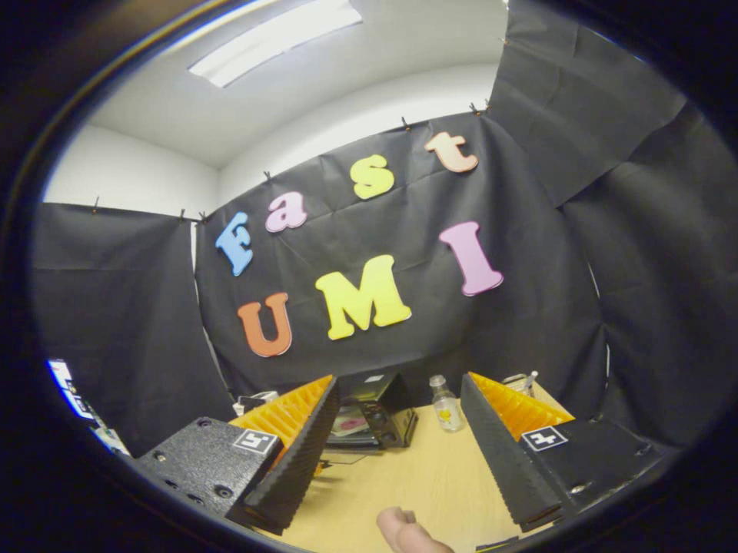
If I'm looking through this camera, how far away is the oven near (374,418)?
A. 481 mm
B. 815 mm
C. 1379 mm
A
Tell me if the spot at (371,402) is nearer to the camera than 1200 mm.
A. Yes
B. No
A
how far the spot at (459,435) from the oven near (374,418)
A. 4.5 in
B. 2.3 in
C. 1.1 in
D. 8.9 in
D
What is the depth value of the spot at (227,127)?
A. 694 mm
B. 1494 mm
B
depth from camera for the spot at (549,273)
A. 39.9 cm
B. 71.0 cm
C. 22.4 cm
B
